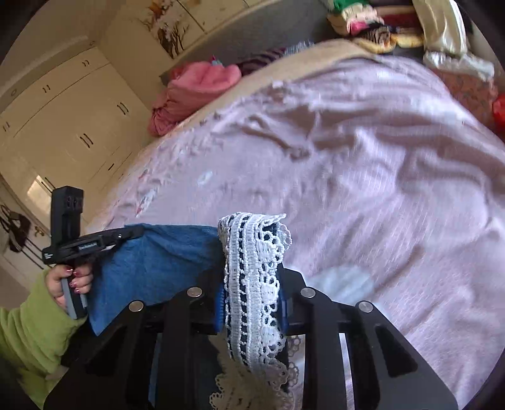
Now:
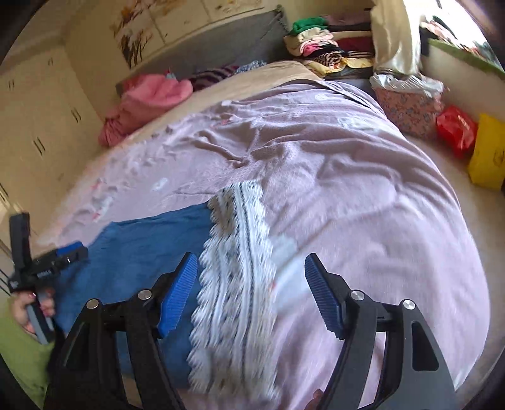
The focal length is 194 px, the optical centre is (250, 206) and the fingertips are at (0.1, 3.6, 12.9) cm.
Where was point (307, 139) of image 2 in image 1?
[383, 125]
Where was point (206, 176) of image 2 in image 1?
[258, 170]
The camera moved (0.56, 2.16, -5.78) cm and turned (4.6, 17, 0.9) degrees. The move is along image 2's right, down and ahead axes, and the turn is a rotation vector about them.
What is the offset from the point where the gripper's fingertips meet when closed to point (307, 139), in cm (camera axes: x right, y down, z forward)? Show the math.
In image 1: (383, 125)
Lens distortion: too large to triangulate
Depth ≈ 25.0 cm
Right of the camera ≈ 7.9 cm
Down from the camera ≈ -9.3 cm
From the fingertips = (right, down, depth) - fingertips = (7.9, -9.3, 25.0) - (0.1, 3.6, 12.9) = (7.8, -12.9, 12.1) cm
Would the fingertips close on that exact spot? no
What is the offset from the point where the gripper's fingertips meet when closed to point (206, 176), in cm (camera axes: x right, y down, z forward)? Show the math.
In image 1: (258, 170)
Lens distortion: small
Without the rotation = (258, 170) rotated by (-4.6, -17, -0.9) degrees = (199, 185)
Disparity in y = 185 - 176 = 9 px, too small to triangulate
Depth ≈ 31.3 cm
Right of the camera ≈ -7.4 cm
Down from the camera ≈ -5.0 cm
From the fingertips = (right, down, depth) - fingertips = (-7.4, -5.0, 31.3) - (0.1, 3.6, 12.9) = (-7.5, -8.6, 18.4) cm
Would the fingertips close on that exact spot? no
